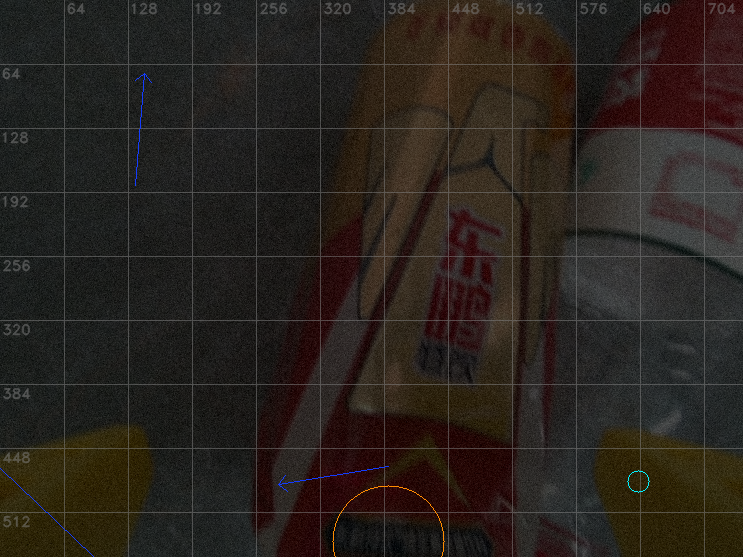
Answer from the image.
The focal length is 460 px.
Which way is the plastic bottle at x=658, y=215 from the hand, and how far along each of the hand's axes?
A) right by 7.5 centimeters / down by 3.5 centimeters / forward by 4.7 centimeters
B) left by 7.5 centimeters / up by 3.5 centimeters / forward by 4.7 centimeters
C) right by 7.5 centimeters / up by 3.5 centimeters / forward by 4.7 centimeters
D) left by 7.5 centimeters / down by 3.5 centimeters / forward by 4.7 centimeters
C) right by 7.5 centimeters / up by 3.5 centimeters / forward by 4.7 centimeters
